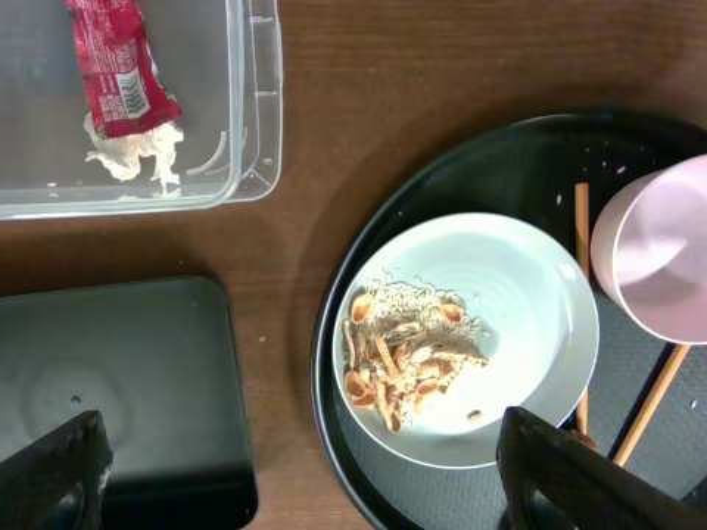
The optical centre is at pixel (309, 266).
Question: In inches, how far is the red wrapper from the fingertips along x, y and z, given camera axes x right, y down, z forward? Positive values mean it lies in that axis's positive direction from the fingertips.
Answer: [-4.2, -5.3, 7.7]

